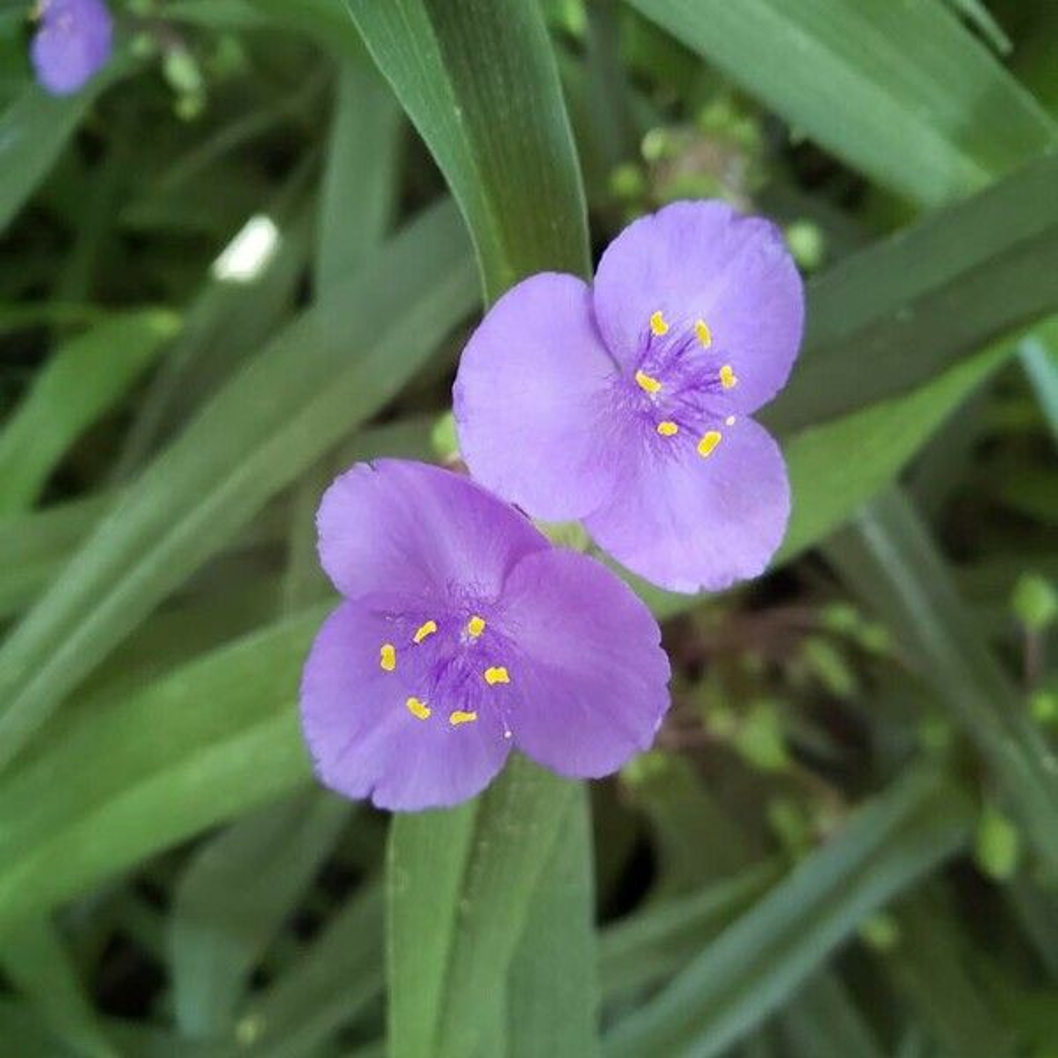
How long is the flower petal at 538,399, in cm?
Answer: Best guess, 2.1 cm.
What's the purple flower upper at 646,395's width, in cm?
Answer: 3.2 cm, roughly.
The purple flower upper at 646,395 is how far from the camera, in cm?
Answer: Estimated at 17.9 cm.
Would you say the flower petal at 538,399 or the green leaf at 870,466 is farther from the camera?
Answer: The green leaf, by depth.
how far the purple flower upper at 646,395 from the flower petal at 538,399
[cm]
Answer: Around 1.2 cm, point to point.
